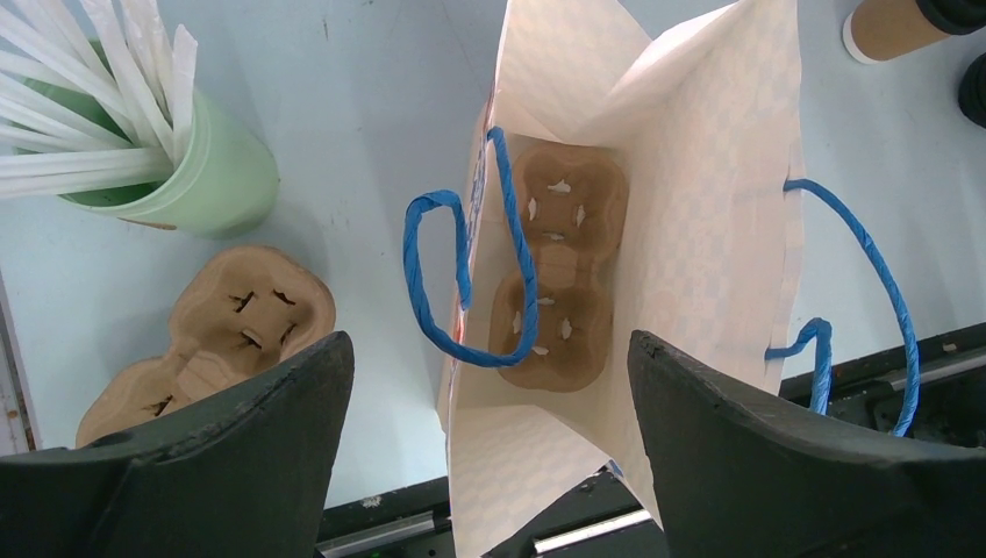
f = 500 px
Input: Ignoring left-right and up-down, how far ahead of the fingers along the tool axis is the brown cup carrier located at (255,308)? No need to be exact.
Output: ~17 centimetres
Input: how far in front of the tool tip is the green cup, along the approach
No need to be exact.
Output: ~19 centimetres
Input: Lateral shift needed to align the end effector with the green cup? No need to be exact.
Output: 20 centimetres left
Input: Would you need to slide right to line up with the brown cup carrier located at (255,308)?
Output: no
